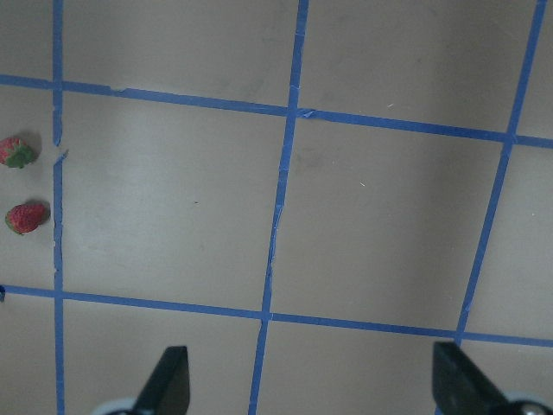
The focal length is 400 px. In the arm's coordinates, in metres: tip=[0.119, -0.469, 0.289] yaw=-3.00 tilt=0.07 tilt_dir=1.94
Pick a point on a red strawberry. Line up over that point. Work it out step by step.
Red strawberry: pixel (15, 153)
Going straight down, the gripper lands at: (286, 214)
Offset right in the image ≈ -0.274 m
Offset up in the image ≈ 0.075 m
Image right, in the arm's axes = (cos(yaw), sin(yaw)) = (cos(-3.00), sin(-3.00)) = (-0.990, -0.141)
Image up, in the arm's axes = (-sin(yaw), cos(yaw)) = (0.141, -0.990)
Move = offset right × image right + offset up × image up = -0.274 × (-0.990, -0.141) + 0.075 × (0.141, -0.990) = (0.282, -0.036) m
Goal = tip + move = (0.119, -0.469) + (0.282, -0.036) = (0.401, -0.505) m
Distance to move = √(0.282² + (-0.036)²) = 0.284 m
Already lined up (within 0.02 m)? 0.284 ≥ 0.02, so no
